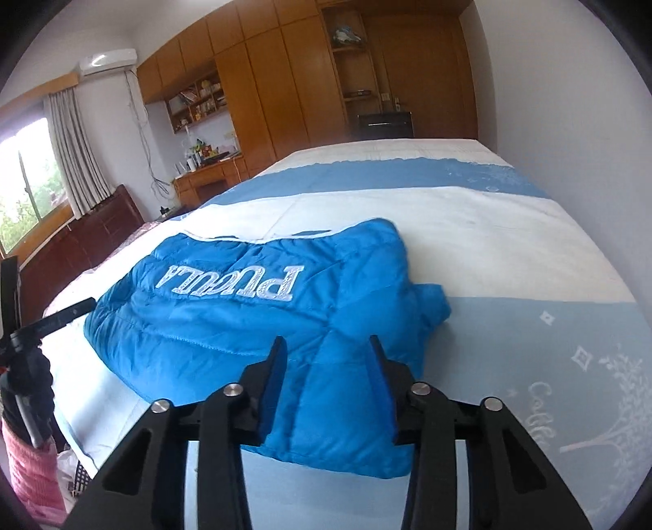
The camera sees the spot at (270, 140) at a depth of 2.0 m.
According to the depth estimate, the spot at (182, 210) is 2.5 m from the camera.
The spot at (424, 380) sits 0.2 m from the camera.
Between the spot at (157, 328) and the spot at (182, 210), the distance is 2.8 m.
